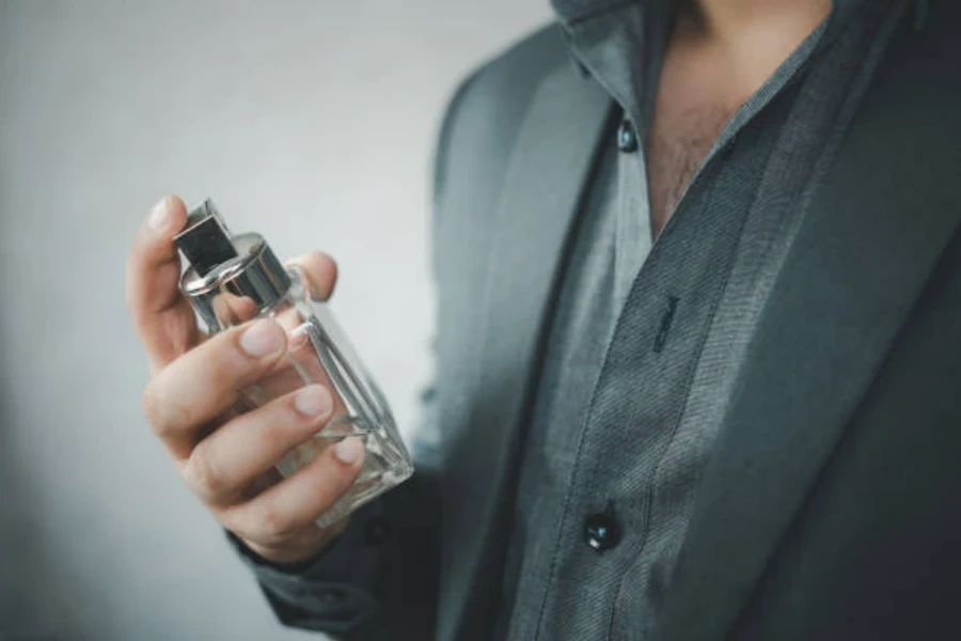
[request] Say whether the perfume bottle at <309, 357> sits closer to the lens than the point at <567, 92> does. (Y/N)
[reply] Y
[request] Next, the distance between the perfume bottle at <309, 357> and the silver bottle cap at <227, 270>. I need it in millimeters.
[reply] 46 mm
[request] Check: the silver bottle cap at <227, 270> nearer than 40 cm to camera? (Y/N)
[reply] Y
